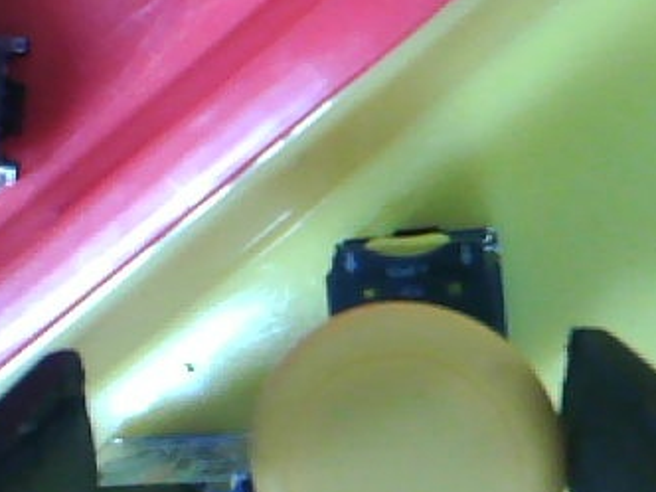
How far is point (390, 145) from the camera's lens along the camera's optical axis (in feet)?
0.625

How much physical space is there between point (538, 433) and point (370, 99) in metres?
0.080

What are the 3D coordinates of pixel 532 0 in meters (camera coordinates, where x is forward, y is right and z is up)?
(0.180, 0.039, 0.046)

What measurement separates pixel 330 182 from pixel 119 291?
4.7 centimetres

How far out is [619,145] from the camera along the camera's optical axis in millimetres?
187

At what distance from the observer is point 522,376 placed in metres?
0.121

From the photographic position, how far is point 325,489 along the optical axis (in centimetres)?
12.4

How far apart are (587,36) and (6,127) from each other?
0.370 ft

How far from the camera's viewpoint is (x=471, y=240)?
15.8 centimetres

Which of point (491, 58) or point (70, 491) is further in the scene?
point (491, 58)

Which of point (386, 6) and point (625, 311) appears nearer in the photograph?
point (386, 6)

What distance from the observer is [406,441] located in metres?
0.121

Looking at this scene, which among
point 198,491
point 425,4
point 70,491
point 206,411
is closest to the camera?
point 70,491

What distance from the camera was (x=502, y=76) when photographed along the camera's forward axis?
18.7cm

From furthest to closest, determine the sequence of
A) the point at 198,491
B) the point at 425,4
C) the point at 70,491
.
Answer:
the point at 198,491 > the point at 425,4 > the point at 70,491

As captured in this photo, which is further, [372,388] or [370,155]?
[370,155]

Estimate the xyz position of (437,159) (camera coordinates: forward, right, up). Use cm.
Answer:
(19.1, 2.2, 1.7)

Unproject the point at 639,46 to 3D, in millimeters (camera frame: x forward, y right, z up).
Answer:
(183, 59, 38)

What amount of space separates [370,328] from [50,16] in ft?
0.357

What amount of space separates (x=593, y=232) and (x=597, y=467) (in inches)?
3.58

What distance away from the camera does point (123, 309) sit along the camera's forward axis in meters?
0.194

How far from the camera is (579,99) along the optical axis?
18.6 cm
